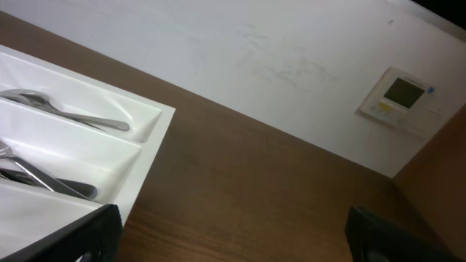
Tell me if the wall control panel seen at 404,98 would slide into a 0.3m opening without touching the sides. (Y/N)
Y

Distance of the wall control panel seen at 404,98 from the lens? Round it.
~59cm

